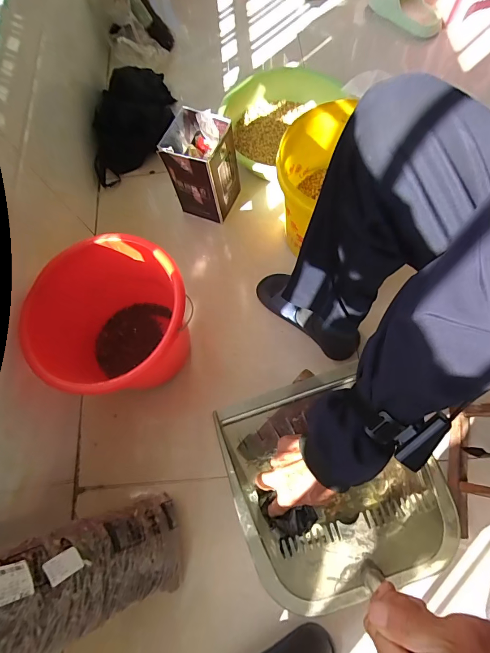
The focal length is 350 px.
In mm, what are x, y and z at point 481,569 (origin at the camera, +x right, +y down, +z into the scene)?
(417, 429, 624)

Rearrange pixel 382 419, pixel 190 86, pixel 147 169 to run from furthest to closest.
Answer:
pixel 190 86, pixel 147 169, pixel 382 419

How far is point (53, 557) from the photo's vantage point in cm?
45.0

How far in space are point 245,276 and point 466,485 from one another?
60.5cm

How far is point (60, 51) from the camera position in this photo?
0.94 m

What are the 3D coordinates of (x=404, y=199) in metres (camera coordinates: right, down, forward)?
(0.163, -0.129, 0.362)

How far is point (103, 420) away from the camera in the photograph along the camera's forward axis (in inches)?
29.75

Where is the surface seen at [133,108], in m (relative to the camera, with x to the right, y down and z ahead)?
(-0.282, -0.549, 0.891)

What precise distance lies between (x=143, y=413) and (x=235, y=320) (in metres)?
0.29

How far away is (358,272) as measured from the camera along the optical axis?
0.50 meters

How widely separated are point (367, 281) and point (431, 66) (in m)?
1.15

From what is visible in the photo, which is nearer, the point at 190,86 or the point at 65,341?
the point at 65,341

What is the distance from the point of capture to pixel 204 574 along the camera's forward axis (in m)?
0.68

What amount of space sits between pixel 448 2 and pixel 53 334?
1482 mm

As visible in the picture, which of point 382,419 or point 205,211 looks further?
point 205,211

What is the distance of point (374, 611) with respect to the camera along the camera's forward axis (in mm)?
267

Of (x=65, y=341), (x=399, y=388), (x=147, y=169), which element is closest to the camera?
(x=399, y=388)

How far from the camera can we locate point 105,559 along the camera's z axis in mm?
506

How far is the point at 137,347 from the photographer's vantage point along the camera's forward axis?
2.526 ft

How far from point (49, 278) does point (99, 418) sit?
0.31 metres

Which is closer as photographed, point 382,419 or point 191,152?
point 382,419

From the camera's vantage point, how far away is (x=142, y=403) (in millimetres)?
761

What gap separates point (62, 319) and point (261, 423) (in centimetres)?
42.7
